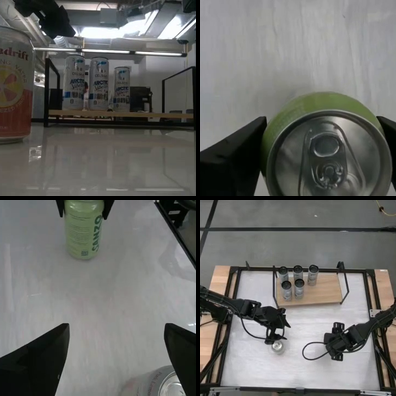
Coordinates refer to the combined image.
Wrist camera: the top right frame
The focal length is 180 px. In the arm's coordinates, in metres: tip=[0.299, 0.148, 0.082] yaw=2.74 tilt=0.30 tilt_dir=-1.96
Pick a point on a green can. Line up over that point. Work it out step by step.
Green can: pixel (324, 142)
Going straight down, the gripper lands at: (324, 128)
Gap right in the picture ≈ -0.003 m
Gap up in the picture ≈ 0.000 m
Picture right, in the arm's axes = (cos(yaw), sin(yaw)) = (cos(2.74), sin(2.74)) = (-0.920, 0.391)
Picture up, in the arm's axes = (-sin(yaw), cos(yaw)) = (-0.391, -0.920)
Move = gap right × picture right + gap up × picture up = -0.003 × (-0.920, 0.391) + 0.000 × (-0.391, -0.920) = (0.003, -0.001) m
Goal = tip + move = (0.299, 0.148) + (0.003, -0.001) = (0.302, 0.147) m
Length of the move = √(0.003² + (-0.001)²) = 0.003 m
Lined up before moving (within 0.02 m)? 0.003 < 0.02, so yes
